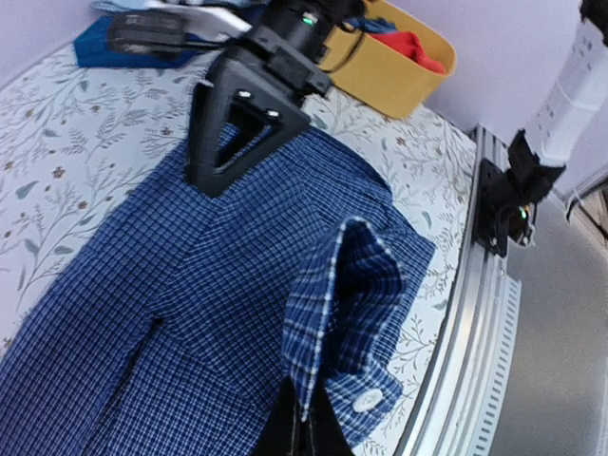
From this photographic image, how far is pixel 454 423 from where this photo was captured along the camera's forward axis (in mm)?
290

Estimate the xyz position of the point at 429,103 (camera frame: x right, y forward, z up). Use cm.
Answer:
(27.3, 61.9, 25.6)

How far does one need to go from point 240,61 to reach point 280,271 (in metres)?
0.195

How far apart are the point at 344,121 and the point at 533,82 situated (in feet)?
1.353

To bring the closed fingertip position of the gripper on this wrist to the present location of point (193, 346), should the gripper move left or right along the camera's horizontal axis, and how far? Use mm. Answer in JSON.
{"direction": "left", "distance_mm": 91}

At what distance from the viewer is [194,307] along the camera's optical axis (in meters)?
0.265

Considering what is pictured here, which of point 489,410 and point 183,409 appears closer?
point 183,409

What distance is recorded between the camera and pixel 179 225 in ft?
0.979

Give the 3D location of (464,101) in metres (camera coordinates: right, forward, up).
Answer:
(0.339, 0.584, 0.255)

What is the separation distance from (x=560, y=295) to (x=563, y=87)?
0.366 m

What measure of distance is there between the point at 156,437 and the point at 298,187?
286mm

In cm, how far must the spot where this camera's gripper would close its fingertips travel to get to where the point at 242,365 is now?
18.1

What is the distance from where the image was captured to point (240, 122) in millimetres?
237

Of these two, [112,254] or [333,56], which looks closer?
[112,254]

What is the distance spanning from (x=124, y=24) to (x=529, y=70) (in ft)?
2.161

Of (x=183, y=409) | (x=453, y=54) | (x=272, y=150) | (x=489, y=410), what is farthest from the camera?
(x=453, y=54)

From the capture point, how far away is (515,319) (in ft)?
1.253

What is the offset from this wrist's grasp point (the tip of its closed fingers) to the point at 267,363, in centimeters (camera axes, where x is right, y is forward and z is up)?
(-2.9, 16.6, -6.8)

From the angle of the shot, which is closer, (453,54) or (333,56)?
(333,56)

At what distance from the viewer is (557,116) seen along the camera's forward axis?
0.291 metres

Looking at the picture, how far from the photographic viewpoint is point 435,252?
0.395 m

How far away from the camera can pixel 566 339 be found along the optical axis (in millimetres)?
397

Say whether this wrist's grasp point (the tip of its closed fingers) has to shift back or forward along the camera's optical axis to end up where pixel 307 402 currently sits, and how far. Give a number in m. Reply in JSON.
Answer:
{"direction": "back", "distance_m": 0.018}

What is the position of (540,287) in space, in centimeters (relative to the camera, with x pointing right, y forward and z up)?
(39.4, 42.8, -10.5)

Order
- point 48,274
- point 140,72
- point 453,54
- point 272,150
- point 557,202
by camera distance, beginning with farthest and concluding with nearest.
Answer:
point 557,202
point 453,54
point 140,72
point 48,274
point 272,150

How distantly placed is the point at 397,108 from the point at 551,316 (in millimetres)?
429

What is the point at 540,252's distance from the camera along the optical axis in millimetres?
467
